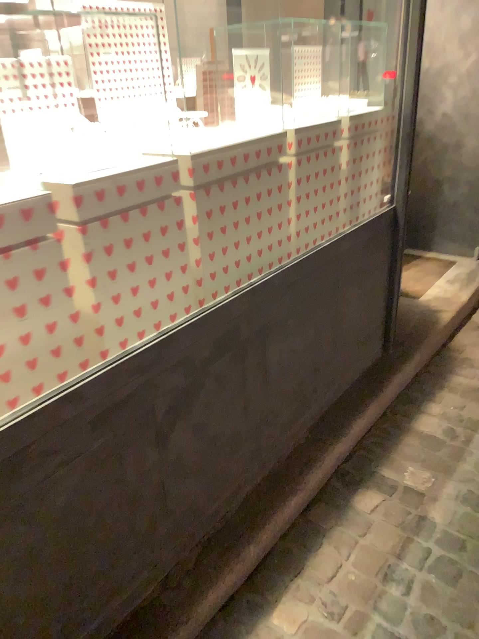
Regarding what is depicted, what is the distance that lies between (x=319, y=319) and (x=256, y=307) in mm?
417

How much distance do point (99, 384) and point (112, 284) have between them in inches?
12.9

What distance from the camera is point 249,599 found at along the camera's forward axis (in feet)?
4.80

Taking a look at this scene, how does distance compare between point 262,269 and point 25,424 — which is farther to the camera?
point 262,269

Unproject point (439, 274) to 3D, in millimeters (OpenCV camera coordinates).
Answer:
(1256, -237, 3320)

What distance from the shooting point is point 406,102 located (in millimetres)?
2023

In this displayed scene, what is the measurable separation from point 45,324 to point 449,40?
3.12 metres

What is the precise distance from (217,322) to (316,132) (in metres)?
1.03

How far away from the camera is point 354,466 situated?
1.95 m

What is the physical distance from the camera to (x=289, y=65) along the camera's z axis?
4.13 meters

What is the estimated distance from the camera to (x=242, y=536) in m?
1.57

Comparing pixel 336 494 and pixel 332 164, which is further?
pixel 332 164

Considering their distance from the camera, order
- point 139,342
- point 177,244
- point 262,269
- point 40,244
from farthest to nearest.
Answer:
point 262,269
point 177,244
point 139,342
point 40,244

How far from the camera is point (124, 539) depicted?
4.22ft

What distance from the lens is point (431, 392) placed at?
7.81 ft

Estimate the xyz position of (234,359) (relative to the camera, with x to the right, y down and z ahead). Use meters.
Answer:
(-0.01, 0.13, 1.50)

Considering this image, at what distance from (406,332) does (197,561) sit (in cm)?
159

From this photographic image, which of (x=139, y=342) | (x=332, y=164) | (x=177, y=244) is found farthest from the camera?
(x=332, y=164)

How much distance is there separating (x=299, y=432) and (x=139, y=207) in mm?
1033

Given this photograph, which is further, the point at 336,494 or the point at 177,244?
the point at 336,494

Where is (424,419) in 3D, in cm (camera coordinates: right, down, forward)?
(77, 44, 219)

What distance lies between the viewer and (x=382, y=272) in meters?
2.25

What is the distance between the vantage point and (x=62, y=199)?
118cm
